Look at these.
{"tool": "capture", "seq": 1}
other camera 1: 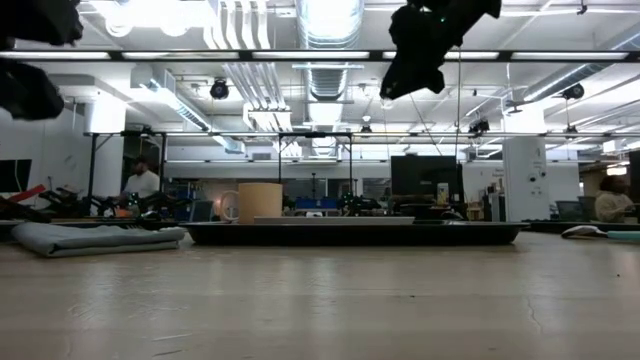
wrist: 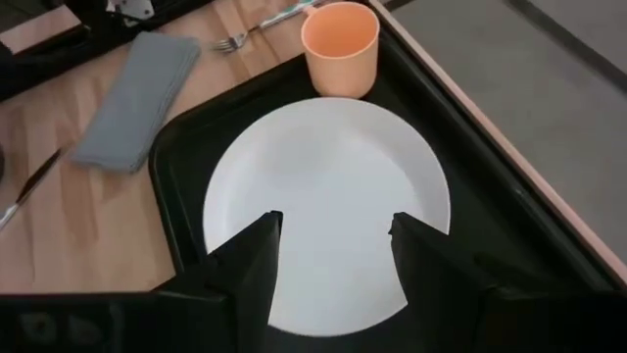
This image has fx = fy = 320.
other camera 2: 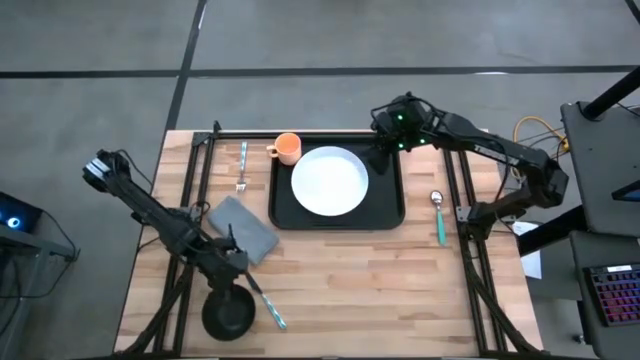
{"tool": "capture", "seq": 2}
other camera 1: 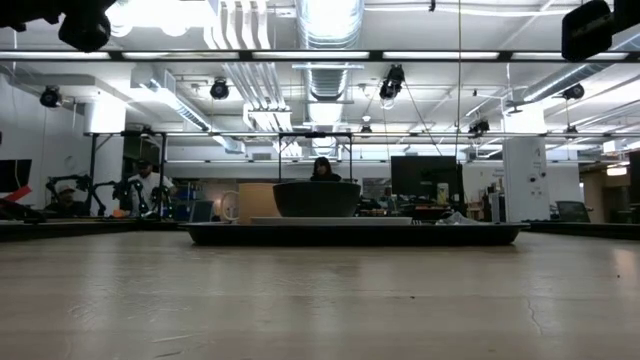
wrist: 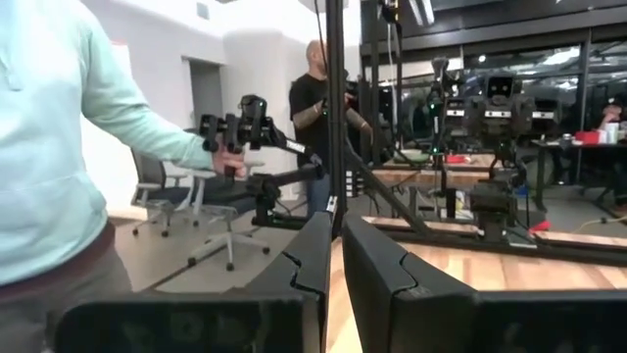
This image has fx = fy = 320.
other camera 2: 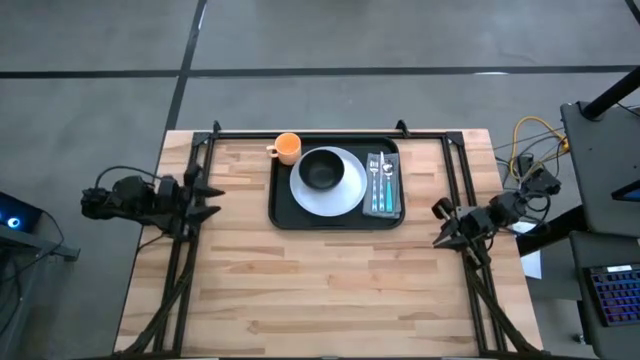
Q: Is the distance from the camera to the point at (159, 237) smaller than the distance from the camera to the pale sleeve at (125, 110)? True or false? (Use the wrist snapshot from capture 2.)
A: False.
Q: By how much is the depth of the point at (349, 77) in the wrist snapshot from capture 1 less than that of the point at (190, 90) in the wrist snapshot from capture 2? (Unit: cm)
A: 411.7 cm.
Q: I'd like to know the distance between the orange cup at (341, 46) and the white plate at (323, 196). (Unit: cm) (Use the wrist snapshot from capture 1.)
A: About 18.8 cm.
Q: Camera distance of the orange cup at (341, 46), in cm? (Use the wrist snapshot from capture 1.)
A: About 39.5 cm.
